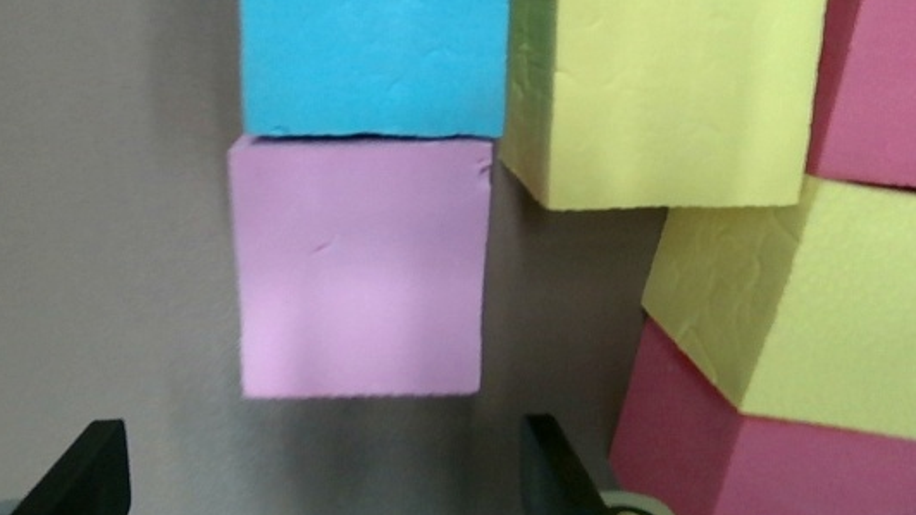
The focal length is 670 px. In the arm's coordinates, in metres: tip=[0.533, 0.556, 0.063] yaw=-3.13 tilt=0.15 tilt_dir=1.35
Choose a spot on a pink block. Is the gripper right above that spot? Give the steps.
Pink block: at (358, 231)
Where the gripper would land: (342, 308)
Gap right in the picture ≈ 0.009 m
Gap up in the picture ≈ 0.052 m
Picture right, in the arm's axes = (cos(yaw), sin(yaw)) = (cos(-3.13), sin(-3.13)) = (-1.000, -0.012)
Picture up, in the arm's axes = (-sin(yaw), cos(yaw)) = (0.012, -1.000)
Move = gap right × picture right + gap up × picture up = 0.009 × (-1.000, -0.012) + 0.052 × (0.012, -1.000) = (-0.008, -0.052) m
Goal = tip + move = (0.533, 0.556) + (-0.008, -0.052) = (0.525, 0.504) m
Length of the move = √((-0.008)² + (-0.052)²) = 0.053 m
Lined up (within 0.02 m)? 0.053 ≥ 0.02, so no
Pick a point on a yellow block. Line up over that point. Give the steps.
Yellow block: at (665, 45)
Where the gripper would land: (342, 308)
Gap right in the picture ≈ 0.074 m
Gap up in the picture ≈ 0.091 m
Picture right, in the arm's axes = (cos(yaw), sin(yaw)) = (cos(-3.13), sin(-3.13)) = (-1.000, -0.012)
Picture up, in the arm's axes = (-sin(yaw), cos(yaw)) = (0.012, -1.000)
Move = gap right × picture right + gap up × picture up = 0.074 × (-1.000, -0.012) + 0.091 × (0.012, -1.000) = (-0.073, -0.092) m
Goal = tip + move = (0.533, 0.556) + (-0.073, -0.092) = (0.460, 0.464) m
Length of the move = √((-0.073)² + (-0.092)²) = 0.117 m
Lined up to begin with (within 0.02 m)? 0.117 ≥ 0.02, so no
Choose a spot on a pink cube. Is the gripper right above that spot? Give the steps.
Pink cube: at (865, 131)
Where the gripper would land: (342, 308)
Gap right in the picture ≈ 0.120 m
Gap up in the picture ≈ 0.072 m
Picture right, in the arm's axes = (cos(yaw), sin(yaw)) = (cos(-3.13), sin(-3.13)) = (-1.000, -0.012)
Picture up, in the arm's axes = (-sin(yaw), cos(yaw)) = (0.012, -1.000)
Move = gap right × picture right + gap up × picture up = 0.120 × (-1.000, -0.012) + 0.072 × (0.012, -1.000) = (-0.119, -0.073) m
Goal = tip + move = (0.533, 0.556) + (-0.119, -0.073) = (0.414, 0.483) m
Length of the move = √((-0.119)² + (-0.073)²) = 0.140 m
Lined up (within 0.02 m)? 0.140 ≥ 0.02, so no
